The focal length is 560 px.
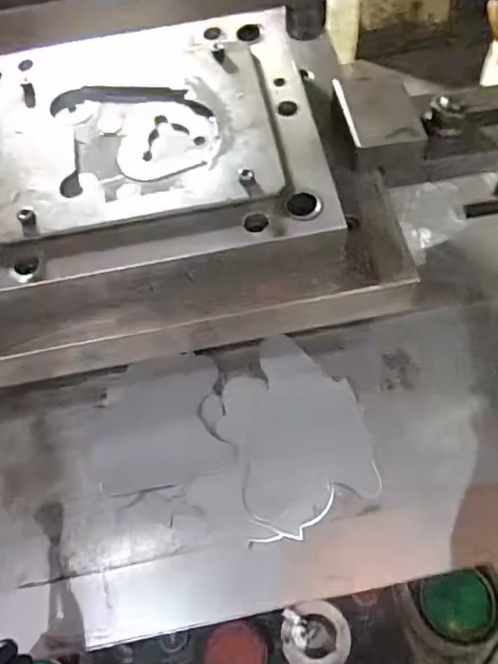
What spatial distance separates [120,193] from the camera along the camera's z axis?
0.487 meters

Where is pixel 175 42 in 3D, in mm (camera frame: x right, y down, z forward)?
(-71, -283, 572)

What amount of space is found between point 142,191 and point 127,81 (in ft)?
0.428

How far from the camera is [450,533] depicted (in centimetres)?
51.8

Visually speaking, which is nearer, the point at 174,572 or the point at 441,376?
the point at 174,572

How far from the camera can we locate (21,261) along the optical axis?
46.2cm

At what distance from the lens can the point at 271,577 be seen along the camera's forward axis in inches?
20.28

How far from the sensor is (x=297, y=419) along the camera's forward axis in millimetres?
565

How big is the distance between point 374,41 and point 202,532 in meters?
0.730

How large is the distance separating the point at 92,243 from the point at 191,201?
0.290 feet

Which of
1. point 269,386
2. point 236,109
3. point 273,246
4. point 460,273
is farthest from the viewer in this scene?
point 460,273

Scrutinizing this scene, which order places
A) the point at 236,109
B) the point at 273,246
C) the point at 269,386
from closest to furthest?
the point at 273,246 < the point at 236,109 < the point at 269,386

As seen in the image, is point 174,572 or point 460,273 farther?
point 460,273

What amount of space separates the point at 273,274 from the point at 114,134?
19.7 centimetres

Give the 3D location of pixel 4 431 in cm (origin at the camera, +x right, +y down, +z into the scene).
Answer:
(-25.7, 10.5, 59.4)

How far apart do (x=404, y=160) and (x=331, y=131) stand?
0.083 metres

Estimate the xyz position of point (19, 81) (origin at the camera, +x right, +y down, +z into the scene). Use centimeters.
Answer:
(-22.1, -24.1, 56.4)

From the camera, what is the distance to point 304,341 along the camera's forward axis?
0.617m

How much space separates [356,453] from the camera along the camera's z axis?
55.2cm

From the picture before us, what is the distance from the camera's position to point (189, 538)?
0.532m

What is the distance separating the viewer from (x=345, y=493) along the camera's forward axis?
0.539 metres

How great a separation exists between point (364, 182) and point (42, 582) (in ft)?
1.594

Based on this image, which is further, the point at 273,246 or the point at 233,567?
the point at 233,567
